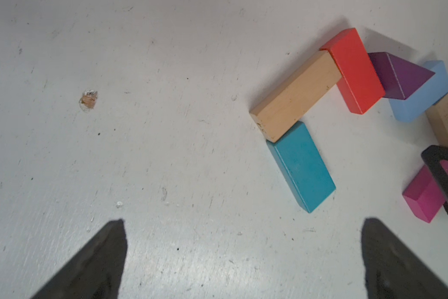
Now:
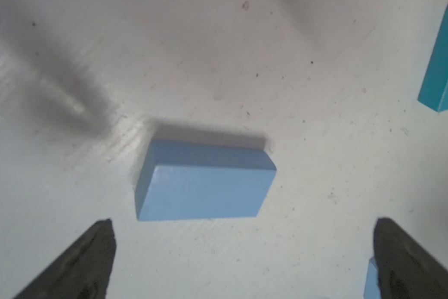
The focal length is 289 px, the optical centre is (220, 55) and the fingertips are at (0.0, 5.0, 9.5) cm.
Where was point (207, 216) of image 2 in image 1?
out of view
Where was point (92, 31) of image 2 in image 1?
out of view
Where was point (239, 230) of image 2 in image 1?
out of view
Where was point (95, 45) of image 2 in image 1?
out of view
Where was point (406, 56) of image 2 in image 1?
[258, 190]
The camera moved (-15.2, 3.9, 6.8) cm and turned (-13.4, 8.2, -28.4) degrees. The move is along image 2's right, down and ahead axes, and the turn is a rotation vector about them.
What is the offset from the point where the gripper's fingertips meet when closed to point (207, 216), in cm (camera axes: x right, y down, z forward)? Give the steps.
Same point in image 1: out of view, so can't triangulate
Depth ≈ 14.0 cm
Right of the camera ≈ -0.7 cm
Down from the camera ≈ 7.3 cm
Offset = (right, down, depth) − fingertips = (-0.7, 7.3, 14.0) − (0.0, 5.0, 9.5) = (-0.7, 2.3, 4.5) cm
Is that point where the fingertips would close? no
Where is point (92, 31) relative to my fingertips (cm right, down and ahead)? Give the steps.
Same point in image 1: out of view, so can't triangulate
Depth ≈ 10.1 cm
Right of the camera = (x − centre x) × depth ÷ focal length = (92 − 220) × 10.1 ÷ 289 = -4.5 cm
Down from the camera = (y − centre y) × depth ÷ focal length = (31 − 55) × 10.1 ÷ 289 = -0.8 cm
Offset = (right, down, depth) − fingertips = (-4.5, -0.8, 10.1) − (0.0, 5.0, 9.5) = (-4.5, -5.8, 0.6) cm
Is that point where the fingertips would close? no
